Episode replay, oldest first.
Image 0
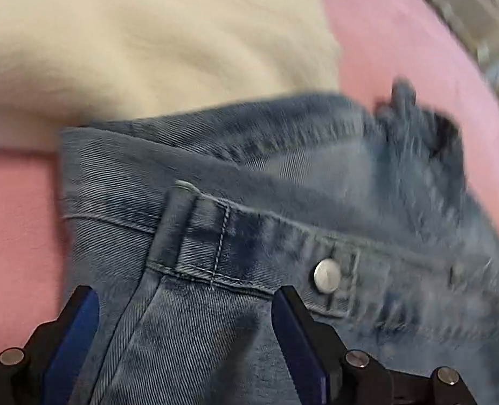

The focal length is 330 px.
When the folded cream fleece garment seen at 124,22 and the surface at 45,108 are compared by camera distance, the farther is the folded cream fleece garment seen at 124,22.
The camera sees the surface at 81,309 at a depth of 9.1cm.
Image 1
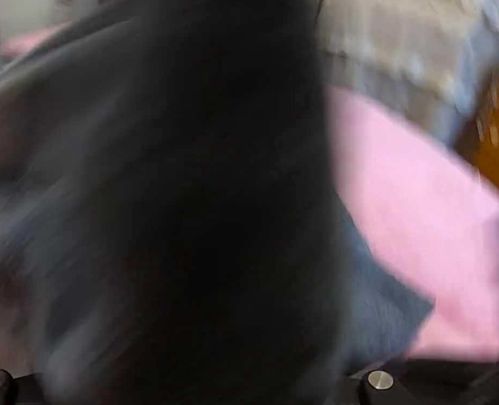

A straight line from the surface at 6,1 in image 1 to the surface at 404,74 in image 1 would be 197.2cm long.
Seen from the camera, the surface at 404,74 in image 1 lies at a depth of 97.6cm.
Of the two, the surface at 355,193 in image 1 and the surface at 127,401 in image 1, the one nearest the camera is the surface at 127,401 in image 1.
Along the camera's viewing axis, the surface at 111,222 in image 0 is 13.3cm out.
